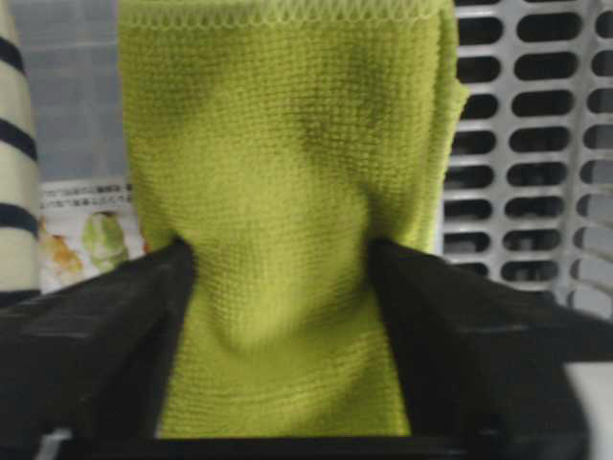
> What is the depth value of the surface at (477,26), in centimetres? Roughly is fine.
24 centimetres
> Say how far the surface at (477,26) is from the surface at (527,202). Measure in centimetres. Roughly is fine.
8 centimetres
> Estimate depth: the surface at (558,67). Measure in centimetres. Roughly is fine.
25 centimetres
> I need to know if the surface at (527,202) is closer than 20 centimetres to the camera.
No
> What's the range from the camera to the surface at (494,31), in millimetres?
242 millimetres
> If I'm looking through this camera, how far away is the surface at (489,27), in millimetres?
242 millimetres
